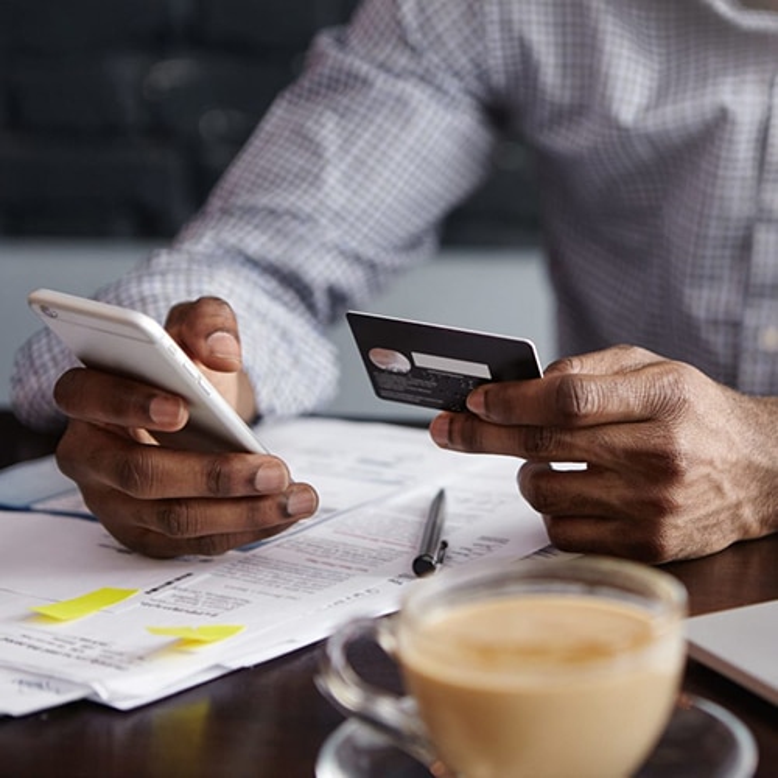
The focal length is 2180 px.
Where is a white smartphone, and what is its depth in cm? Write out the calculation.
Pixel: (147, 364)
Edges: (38, 290), (265, 452)
Apparent size = sqrt((265 - 38)^2 + (452 - 290)^2) = 279 px
Actual size: about 12.6 cm
Distance from the camera = focal length * actual size / apparent size = 2180 * 12.6 / 279 = 98.5 cm
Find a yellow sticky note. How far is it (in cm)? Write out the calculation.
Pixel: (84, 604)
Edges: (36, 612), (137, 590)
Apparent size = sqrt((137 - 36)^2 + (612 - 590)^2) = 103 px
Actual size: about 4.5 cm
Distance from the camera = focal length * actual size / apparent size = 2180 * 4.5 / 103 = 95.2 cm
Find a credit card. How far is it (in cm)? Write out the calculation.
Pixel: (436, 360)
Edges: (360, 352), (542, 371)
Apparent size = sqrt((542 - 360)^2 + (371 - 352)^2) = 183 px
Actual size: about 8.2 cm
Distance from the camera = focal length * actual size / apparent size = 2180 * 8.2 / 183 = 97.7 cm
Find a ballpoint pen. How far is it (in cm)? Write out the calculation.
Pixel: (431, 539)
Edges: (425, 574), (442, 489)
Apparent size = sqrt((442 - 425)^2 + (574 - 489)^2) = 87 px
Actual size: about 4.0 cm
Distance from the camera = focal length * actual size / apparent size = 2180 * 4.0 / 87 = 100.2 cm
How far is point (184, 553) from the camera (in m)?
1.007
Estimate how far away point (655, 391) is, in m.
0.981
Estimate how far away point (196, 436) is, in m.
1.028
